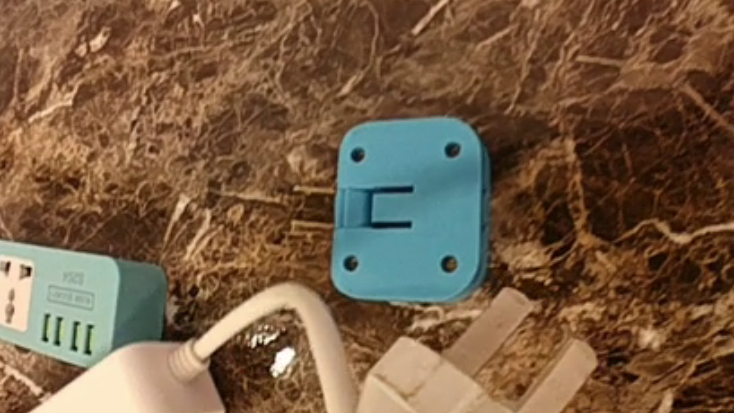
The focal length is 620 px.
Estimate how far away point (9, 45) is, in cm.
33.8
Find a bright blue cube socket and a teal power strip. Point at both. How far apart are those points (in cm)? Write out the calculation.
Bright blue cube socket: pixel (413, 176), depth ≈ 21.6 cm
Teal power strip: pixel (70, 306), depth ≈ 22.8 cm
Offset across the image ≈ 16.0 cm
Depth offset = 22.8 - 21.6 = 1.2 cm
Straight-line distance = sqrt(offset across the image^2 + depth offset^2) = sqrt(16.0^2 + 1.2^2) = 16.0 cm
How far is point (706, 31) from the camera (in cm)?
21.5
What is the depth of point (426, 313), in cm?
21.9
